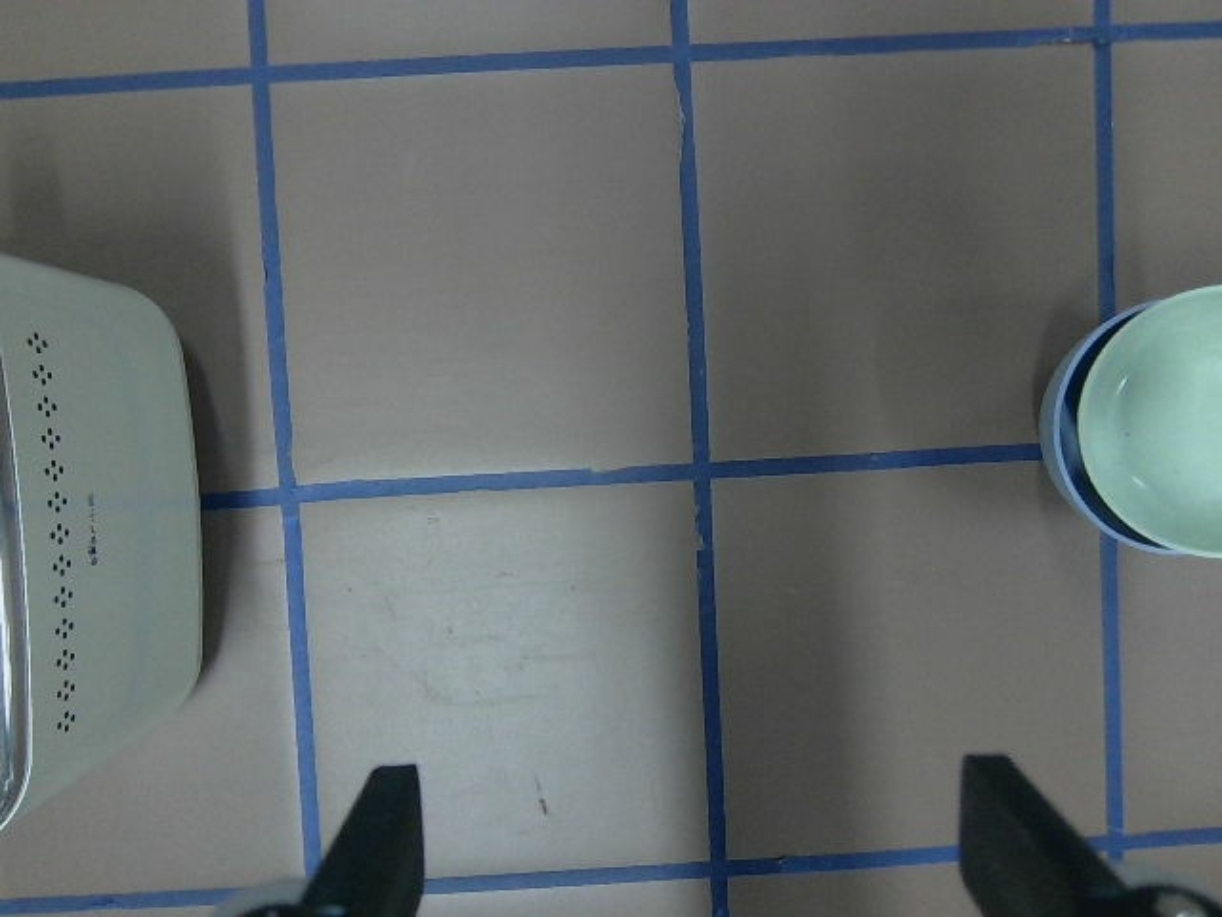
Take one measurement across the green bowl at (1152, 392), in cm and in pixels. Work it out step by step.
True size ≈ 12.2 cm
Edges: (1150, 308), (1150, 537)
Size in the image = 537 - 308 = 229 px
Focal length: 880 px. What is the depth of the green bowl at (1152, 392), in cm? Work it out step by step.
Depth = focal length × true size / size in the image = 880 × 12.2 / 229 = 46.9 cm
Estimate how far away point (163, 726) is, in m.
0.516
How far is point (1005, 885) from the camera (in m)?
0.129
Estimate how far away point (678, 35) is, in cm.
49.9
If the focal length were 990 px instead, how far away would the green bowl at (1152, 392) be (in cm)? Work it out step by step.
Depth = focal length × true size / size in the image = 990 × 12.2 / 229 = 52.7 cm
